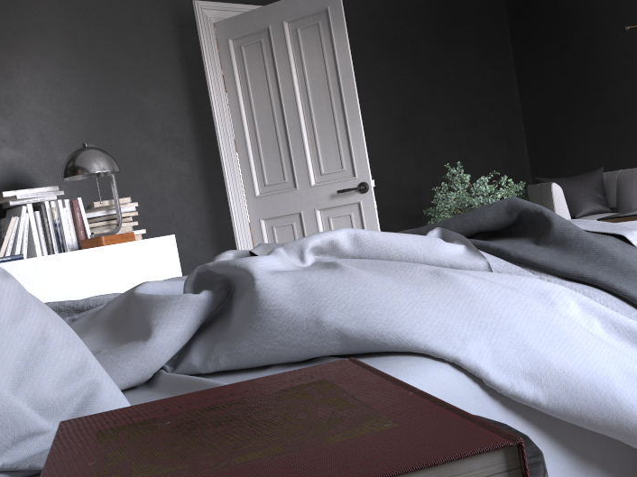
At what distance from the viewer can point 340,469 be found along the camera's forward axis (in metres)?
0.44

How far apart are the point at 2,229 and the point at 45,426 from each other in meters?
3.69

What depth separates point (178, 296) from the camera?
5.12ft

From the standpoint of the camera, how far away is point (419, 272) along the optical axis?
1.65 metres

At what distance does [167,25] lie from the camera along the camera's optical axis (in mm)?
5727

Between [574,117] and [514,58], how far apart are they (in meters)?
0.98

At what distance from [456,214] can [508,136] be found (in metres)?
1.87

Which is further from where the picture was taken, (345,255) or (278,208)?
(278,208)

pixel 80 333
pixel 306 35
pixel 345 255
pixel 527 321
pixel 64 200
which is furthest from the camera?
pixel 306 35

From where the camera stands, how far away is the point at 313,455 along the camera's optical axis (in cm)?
48

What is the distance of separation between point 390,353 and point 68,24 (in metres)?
4.41

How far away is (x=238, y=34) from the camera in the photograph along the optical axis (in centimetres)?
589

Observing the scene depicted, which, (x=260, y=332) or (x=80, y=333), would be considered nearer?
(x=260, y=332)

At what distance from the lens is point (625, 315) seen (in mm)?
1732

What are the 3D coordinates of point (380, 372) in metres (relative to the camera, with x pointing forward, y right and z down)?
(0.68, 0.05, 0.12)

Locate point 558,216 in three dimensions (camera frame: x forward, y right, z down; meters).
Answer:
(1.96, 0.59, -0.05)

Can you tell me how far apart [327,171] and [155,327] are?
4.19 meters

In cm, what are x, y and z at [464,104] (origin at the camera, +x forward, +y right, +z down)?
(807, 147, -135)

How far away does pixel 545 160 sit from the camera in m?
8.66

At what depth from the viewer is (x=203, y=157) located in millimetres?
5823

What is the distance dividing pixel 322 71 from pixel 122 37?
136 cm

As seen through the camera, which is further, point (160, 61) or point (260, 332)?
point (160, 61)

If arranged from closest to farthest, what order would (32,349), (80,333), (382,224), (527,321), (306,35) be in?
(32,349), (527,321), (80,333), (306,35), (382,224)
